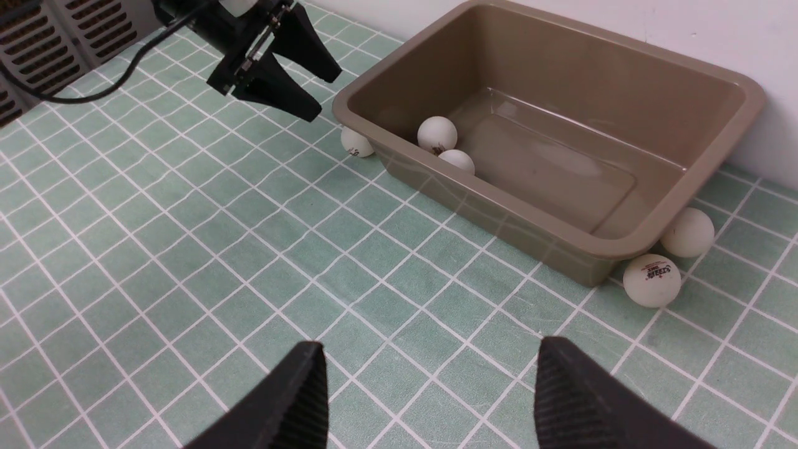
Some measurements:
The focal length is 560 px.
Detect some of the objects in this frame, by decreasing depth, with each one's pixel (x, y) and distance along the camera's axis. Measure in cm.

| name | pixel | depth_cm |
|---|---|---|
| white ball | [356, 144] | 58.3 |
| brown plastic bin | [585, 142] | 56.4 |
| white ball | [436, 135] | 55.7 |
| white ball | [457, 158] | 52.3 |
| white ball | [691, 234] | 44.1 |
| white ball | [649, 280] | 41.4 |

